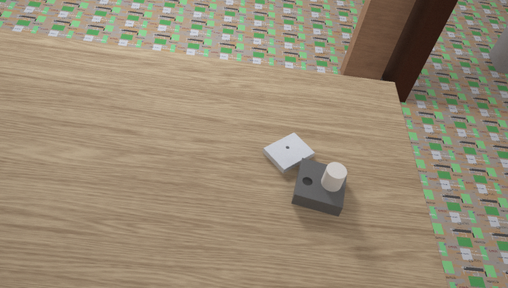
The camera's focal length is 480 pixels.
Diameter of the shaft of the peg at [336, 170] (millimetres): 36
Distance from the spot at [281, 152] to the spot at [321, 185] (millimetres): 104
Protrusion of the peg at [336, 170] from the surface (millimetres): 37
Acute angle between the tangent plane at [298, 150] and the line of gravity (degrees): 90
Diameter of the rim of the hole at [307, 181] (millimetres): 18
